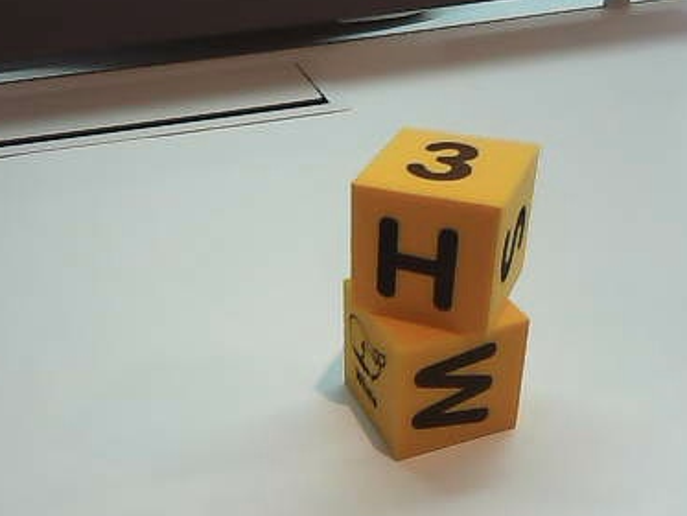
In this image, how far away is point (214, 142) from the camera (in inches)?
22.29

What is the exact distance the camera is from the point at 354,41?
2.467 ft

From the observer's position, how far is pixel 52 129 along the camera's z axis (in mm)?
594

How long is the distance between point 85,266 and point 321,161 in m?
0.174

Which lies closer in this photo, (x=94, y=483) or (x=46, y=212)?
(x=94, y=483)

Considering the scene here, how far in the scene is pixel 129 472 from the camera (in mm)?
302

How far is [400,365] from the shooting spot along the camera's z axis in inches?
11.23

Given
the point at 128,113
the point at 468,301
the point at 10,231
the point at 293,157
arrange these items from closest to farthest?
the point at 468,301 < the point at 10,231 < the point at 293,157 < the point at 128,113

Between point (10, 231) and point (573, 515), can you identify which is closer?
point (573, 515)

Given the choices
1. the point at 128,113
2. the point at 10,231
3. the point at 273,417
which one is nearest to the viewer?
the point at 273,417

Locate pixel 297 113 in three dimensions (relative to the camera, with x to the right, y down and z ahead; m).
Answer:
(-0.034, -0.105, 0.610)

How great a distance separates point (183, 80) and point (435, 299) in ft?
1.482

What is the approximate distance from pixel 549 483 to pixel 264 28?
517mm

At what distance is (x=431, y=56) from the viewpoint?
0.709m

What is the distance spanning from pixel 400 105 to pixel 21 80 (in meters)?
0.321

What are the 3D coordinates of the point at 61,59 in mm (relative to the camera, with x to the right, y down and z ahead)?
(-245, -172, 723)

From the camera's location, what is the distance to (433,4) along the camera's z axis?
747mm

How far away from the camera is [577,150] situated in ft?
1.779

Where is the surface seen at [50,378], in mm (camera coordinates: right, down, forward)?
(-126, 52, 350)

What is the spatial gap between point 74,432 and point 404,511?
0.437 ft

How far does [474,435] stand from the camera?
315mm

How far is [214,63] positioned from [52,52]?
13.2 cm
